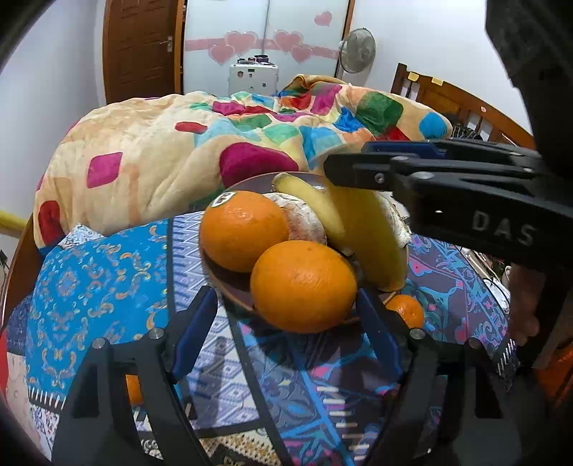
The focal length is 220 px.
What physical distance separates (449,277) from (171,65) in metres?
2.634

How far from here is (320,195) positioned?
8.12 inches

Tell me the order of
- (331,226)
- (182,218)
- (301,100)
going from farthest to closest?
(301,100) → (182,218) → (331,226)

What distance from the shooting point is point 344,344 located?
141mm

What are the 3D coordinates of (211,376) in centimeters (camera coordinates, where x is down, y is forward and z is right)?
(9.6, 11.6, -5.1)

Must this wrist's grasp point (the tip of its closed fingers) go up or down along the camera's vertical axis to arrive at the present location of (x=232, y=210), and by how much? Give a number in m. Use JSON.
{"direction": "up", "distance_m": 0.048}

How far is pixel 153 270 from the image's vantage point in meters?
0.170

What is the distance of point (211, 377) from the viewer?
0.116 metres

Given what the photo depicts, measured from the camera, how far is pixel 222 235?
0.139 meters

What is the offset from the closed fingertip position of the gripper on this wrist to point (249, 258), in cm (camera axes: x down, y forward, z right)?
(-1.6, 1.4, -2.5)

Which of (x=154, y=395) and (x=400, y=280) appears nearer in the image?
(x=154, y=395)

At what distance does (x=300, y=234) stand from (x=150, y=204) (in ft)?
0.995

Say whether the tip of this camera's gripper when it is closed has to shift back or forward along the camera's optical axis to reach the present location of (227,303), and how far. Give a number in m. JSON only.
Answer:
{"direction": "forward", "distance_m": 0.027}

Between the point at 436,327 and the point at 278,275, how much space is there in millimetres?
158

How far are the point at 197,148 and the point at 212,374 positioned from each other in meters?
0.372

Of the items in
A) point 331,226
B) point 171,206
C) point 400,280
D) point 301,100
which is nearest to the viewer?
point 400,280

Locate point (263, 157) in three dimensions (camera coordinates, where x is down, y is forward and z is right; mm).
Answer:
(-129, 371, -42)

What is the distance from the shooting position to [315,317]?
0.107 m

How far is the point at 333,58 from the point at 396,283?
2.294 meters

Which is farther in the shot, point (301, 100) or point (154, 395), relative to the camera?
point (301, 100)

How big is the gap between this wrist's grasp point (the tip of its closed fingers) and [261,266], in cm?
2.4

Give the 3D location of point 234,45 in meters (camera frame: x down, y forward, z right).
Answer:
(-1.545, 1.308, -0.446)

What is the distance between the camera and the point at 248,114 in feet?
2.178

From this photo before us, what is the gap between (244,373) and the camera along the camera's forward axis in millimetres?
121

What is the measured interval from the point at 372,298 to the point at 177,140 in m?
0.465

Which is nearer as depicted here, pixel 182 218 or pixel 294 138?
pixel 182 218

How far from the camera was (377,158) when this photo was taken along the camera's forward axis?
9.5 cm
